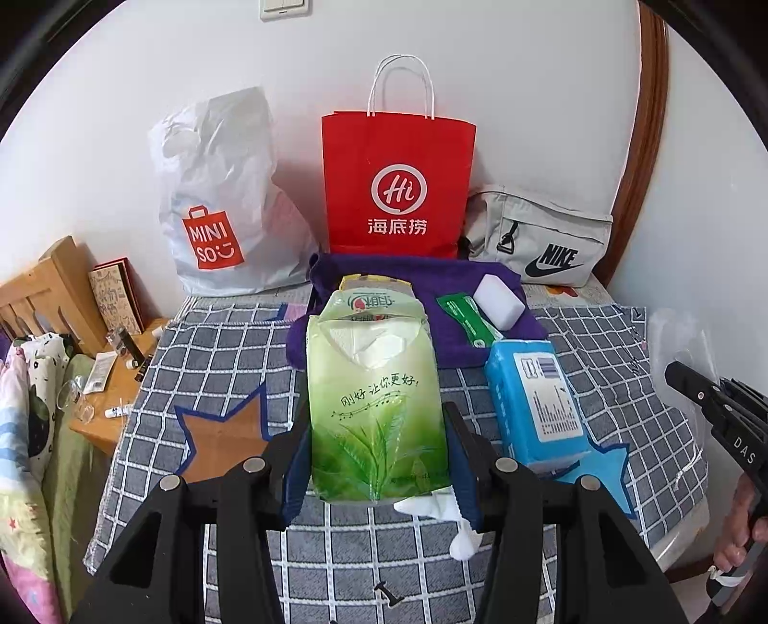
[request] What's the camera depth reading for the white Miniso bag at x=235, y=234, in centimeters? Return JSON.
[reply] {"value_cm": 35.5}
[request] For this image, determine the depth of the green tissue pack at x=372, y=371. Answer in centimeters. Return JSON.
[reply] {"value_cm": 10.9}
[request] Calculate the distance from the white Miniso bag at x=235, y=234 to the green tissue pack at x=372, y=371. Answer in centimeters. Return JSON.
[reply] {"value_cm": 34.7}
[request] How wide does the hand have to open to take the green tissue pack at x=372, y=371, in centimeters? Return JSON.
[reply] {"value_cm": 4.9}
